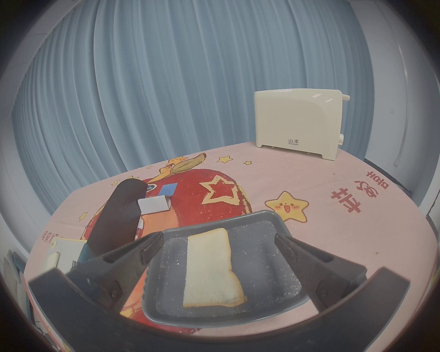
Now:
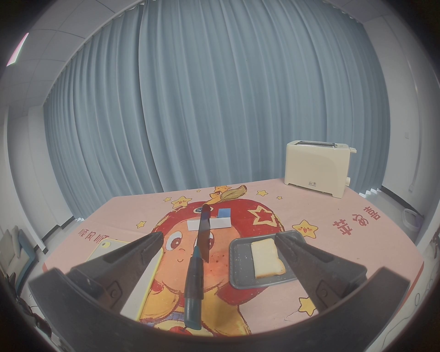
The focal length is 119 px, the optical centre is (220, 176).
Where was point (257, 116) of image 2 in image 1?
[226, 80]
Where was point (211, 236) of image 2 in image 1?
[140, 226]
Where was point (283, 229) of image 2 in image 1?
[249, 209]
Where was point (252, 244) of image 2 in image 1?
[190, 239]
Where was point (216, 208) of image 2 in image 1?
[160, 185]
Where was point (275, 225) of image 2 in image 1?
[236, 202]
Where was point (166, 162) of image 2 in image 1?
[128, 143]
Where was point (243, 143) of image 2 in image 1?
[212, 111]
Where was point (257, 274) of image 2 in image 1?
[187, 301]
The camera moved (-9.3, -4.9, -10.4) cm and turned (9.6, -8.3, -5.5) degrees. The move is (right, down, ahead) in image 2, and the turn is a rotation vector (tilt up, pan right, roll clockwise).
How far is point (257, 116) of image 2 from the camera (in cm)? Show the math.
In image 1: (226, 80)
Lens distortion: too large to triangulate
Depth by eye ≈ 86.2 cm
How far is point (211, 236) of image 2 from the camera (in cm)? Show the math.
In image 1: (140, 226)
Lens distortion: too large to triangulate
Depth by eye ≈ 27.2 cm
